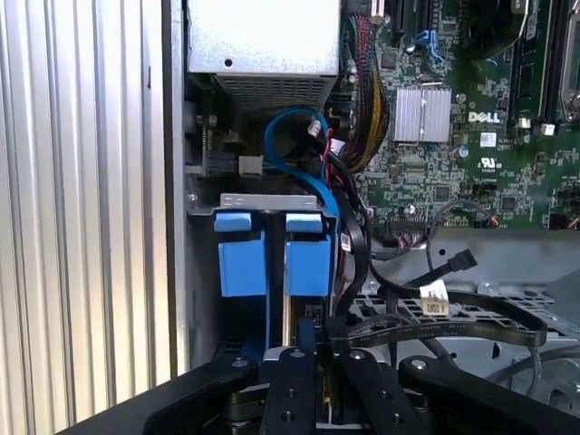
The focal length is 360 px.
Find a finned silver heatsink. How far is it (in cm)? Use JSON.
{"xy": [420, 113], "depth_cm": 28.4}
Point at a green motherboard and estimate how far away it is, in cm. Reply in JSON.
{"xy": [471, 145], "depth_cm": 29.4}
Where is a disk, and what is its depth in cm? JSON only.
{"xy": [308, 257], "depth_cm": 16.7}
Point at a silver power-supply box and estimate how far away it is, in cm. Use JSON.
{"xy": [264, 40], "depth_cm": 14.6}
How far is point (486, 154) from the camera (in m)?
0.296
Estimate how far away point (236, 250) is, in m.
0.166
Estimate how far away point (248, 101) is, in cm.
19.6
